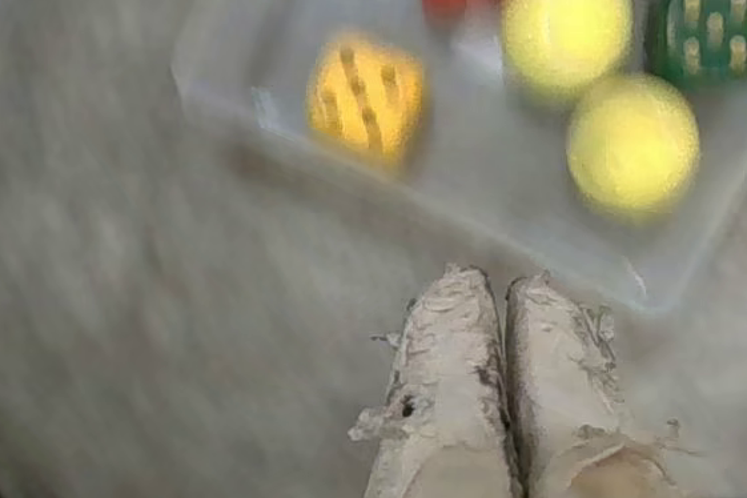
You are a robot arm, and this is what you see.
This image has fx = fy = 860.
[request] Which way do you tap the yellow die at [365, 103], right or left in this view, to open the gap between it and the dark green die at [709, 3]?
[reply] left
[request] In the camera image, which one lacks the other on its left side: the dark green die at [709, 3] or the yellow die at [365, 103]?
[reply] the yellow die
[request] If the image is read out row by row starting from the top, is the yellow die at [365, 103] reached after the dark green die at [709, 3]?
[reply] yes
